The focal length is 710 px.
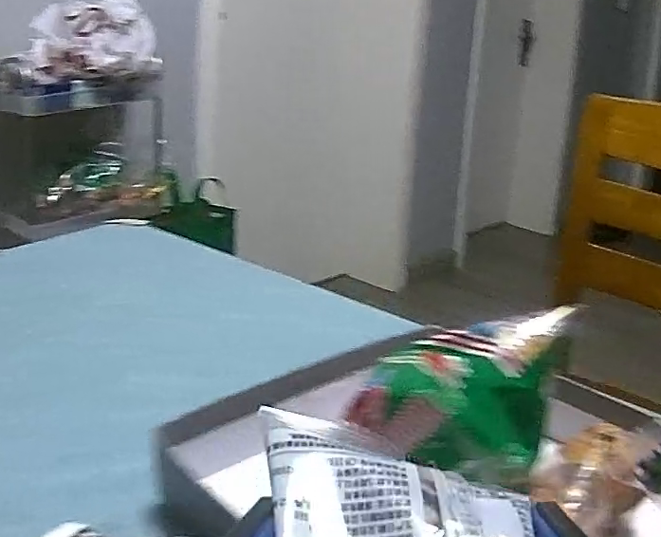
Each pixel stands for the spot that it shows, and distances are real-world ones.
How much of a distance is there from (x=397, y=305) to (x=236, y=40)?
3.768 ft

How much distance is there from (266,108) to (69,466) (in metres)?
2.08

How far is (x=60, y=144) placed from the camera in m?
1.51

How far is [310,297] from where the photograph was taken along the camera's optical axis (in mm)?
569

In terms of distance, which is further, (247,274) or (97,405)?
(247,274)

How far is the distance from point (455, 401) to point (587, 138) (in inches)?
40.21

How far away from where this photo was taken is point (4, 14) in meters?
1.41

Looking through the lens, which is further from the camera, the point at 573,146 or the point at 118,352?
the point at 573,146

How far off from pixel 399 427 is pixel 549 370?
8.8 cm

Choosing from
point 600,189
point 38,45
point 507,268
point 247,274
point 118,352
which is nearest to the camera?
point 118,352

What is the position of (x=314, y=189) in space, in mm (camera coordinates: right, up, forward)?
(-61, 292, 2589)

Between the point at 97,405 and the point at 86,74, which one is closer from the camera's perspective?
the point at 97,405

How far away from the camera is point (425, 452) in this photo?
24.3cm

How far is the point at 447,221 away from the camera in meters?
3.02

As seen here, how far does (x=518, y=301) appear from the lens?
2794 mm

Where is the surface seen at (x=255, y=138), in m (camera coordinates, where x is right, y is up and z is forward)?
(-0.252, 0.432, 2.320)

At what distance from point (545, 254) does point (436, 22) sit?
55.34 inches

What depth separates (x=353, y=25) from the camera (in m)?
2.48

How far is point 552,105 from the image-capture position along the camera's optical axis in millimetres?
3677

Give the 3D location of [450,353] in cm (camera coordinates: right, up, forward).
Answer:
(5.2, -3.6, 29.9)

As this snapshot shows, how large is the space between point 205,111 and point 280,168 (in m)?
0.56

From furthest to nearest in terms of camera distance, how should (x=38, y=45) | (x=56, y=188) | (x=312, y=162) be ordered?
1. (x=312, y=162)
2. (x=56, y=188)
3. (x=38, y=45)

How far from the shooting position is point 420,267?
9.690 ft
